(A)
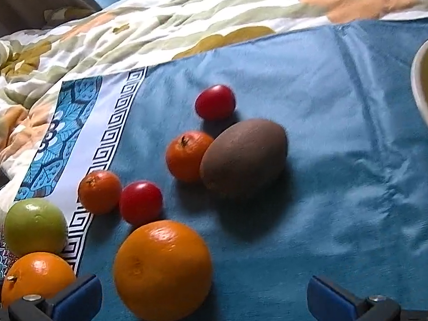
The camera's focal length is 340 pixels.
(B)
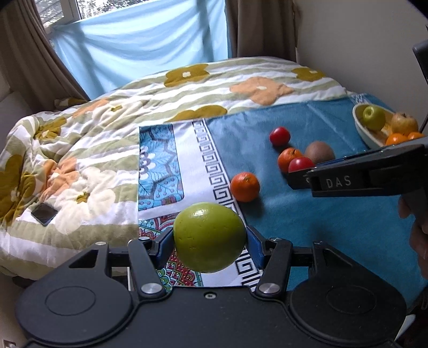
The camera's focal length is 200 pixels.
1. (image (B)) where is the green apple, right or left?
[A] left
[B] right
[B] right
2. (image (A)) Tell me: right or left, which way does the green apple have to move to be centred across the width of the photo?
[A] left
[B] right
[B] right
